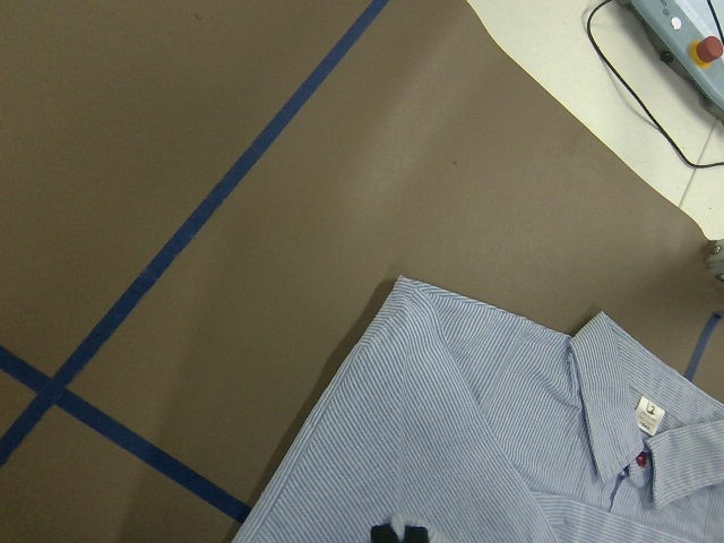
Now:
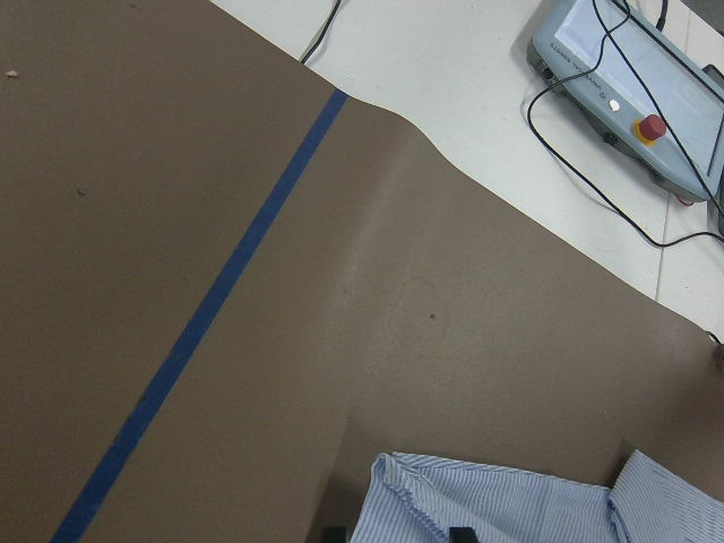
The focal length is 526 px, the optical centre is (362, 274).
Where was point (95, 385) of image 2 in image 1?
[197, 157]
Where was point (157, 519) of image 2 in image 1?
[231, 255]
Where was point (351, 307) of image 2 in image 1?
[390, 142]
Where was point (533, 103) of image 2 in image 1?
[595, 11]
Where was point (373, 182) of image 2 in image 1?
[425, 47]
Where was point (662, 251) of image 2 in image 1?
[694, 171]
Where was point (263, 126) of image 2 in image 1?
out of view
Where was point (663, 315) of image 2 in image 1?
[663, 206]
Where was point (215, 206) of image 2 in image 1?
[294, 45]
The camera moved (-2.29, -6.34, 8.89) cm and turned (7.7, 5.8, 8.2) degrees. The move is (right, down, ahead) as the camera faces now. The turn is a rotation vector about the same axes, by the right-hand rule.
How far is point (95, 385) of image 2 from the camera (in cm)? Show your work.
Same point in image 1: (197, 157)
Lens distortion: small
Without the rotation = (197, 157) rotated by (-7.7, -5.8, -8.2) degrees = (130, 255)
Shift in y = 255 - 385 = -130 px
Pixels from centre = 255 - 274 = -19 px
Depth = (focal length × move down - pixels from centre × move ahead) / shift = (526 × (-6.34) - (-19) × 8.89) / (-130) = (-3334.84 - (-168.91)) / (-130) = -3165.93 / (-130) = 24.4 cm
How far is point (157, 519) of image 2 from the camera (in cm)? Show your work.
Same point in image 1: (231, 255)
Lens distortion: small
Without the rotation = (231, 255) rotated by (-7.7, -5.8, -8.2) degrees = (176, 350)
Shift in y = 350 - 519 = -169 px
Pixels from centre = 350 - 274 = 76 px
Depth = (focal length × move down - pixels from centre × move ahead) / shift = (526 × (-6.34) - 76 × 8.89) / (-169) = (-3334.84 - 675.64) / (-169) = -4010.48 / (-169) = 23.7 cm
